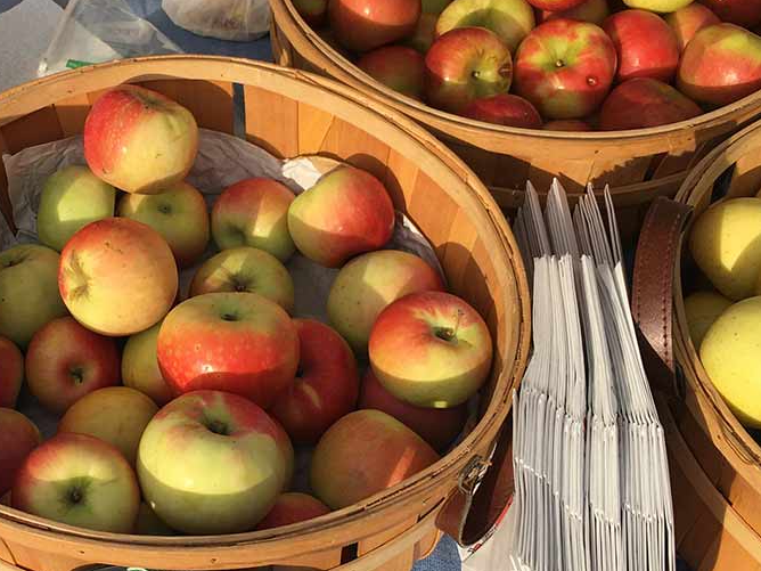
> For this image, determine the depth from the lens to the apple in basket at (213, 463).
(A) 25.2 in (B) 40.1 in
(A)
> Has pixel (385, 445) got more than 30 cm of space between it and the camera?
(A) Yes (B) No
(A)
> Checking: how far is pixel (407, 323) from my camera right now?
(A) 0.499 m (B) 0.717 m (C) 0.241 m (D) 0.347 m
(B)
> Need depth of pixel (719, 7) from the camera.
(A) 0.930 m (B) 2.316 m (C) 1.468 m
(A)
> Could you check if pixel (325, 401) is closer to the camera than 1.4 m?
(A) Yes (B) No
(A)
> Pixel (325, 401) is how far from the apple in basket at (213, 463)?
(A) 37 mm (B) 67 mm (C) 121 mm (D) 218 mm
(C)
